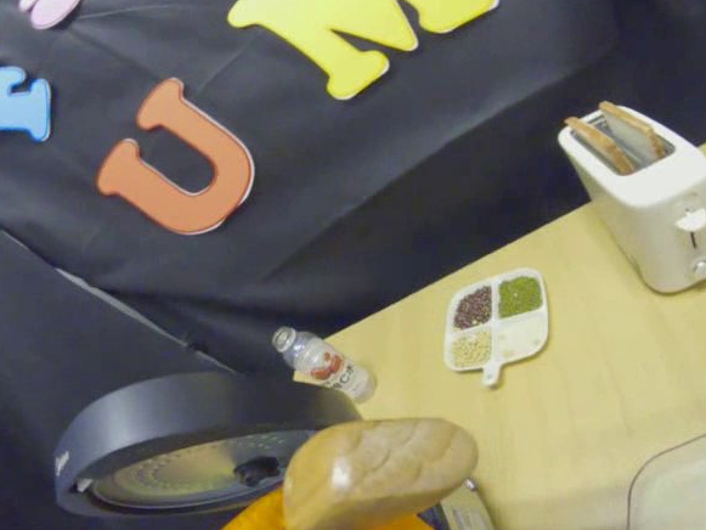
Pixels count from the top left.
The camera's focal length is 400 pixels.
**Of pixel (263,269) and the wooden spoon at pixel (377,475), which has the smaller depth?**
the wooden spoon at pixel (377,475)

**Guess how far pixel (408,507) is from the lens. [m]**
0.071 m

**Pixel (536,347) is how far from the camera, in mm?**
445 mm

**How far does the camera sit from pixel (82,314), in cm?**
71.6 cm

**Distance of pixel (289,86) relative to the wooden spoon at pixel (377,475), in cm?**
65.6 cm

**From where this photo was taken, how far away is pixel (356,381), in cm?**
57.4 cm

